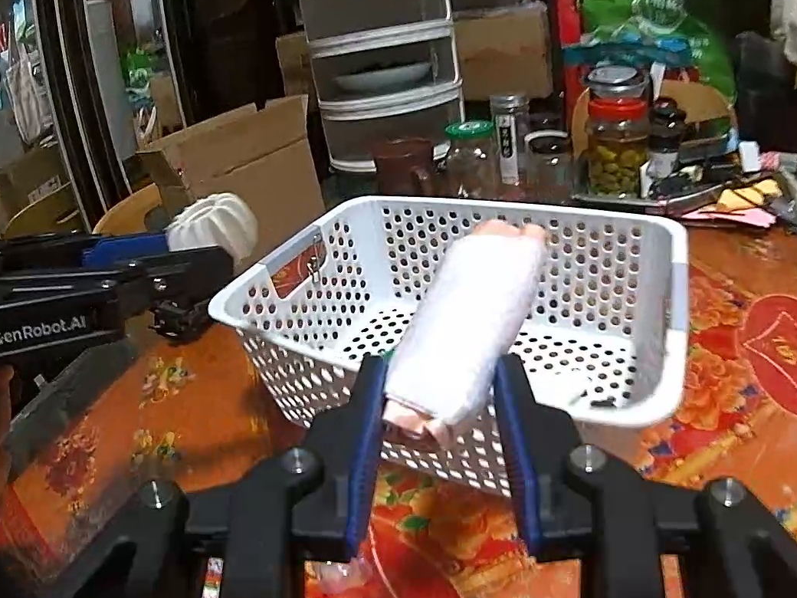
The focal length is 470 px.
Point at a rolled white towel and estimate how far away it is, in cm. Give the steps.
Position in the image: (472, 326)
Endpoints: (418, 305), (509, 347)
Size in the image = sqrt((509 - 418)^2 + (347 - 305)^2) = 100 px
Physical size ≈ 2.8 cm
Distance from the camera = focal length * physical size / size in the image = 470 * 2.8 / 100 = 13.2 cm
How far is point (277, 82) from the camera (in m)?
1.223
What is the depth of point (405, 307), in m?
0.477
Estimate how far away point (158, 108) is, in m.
1.560
